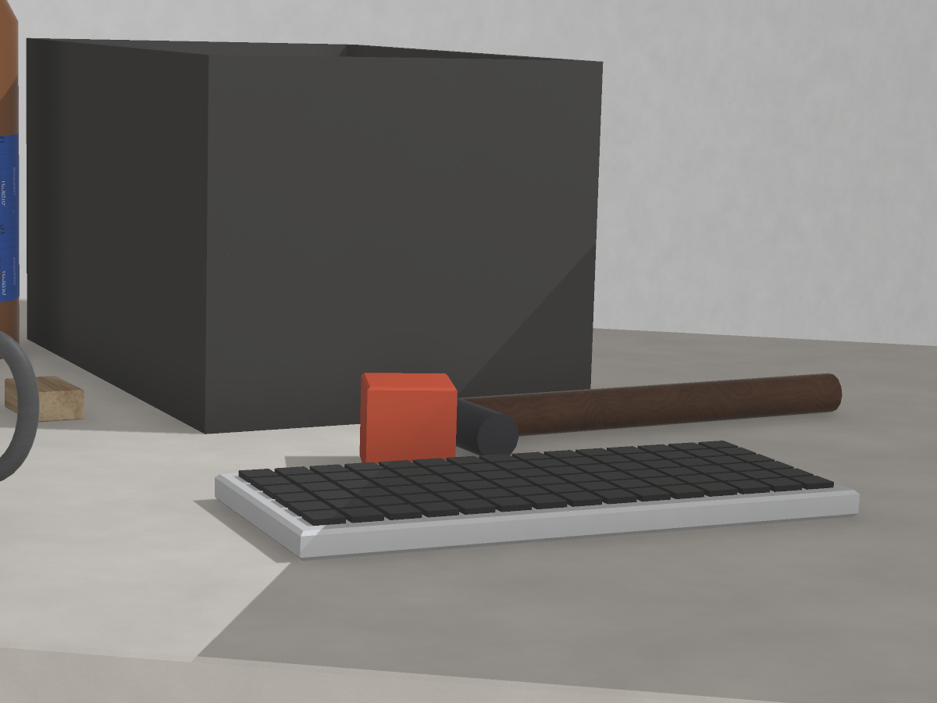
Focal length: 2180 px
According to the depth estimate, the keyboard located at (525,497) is 1.06 m from the camera.
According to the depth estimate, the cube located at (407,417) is 1.17 m from the camera.
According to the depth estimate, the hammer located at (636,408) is 1.32 m from the camera.
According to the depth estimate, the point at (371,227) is 1.31 m from the camera.
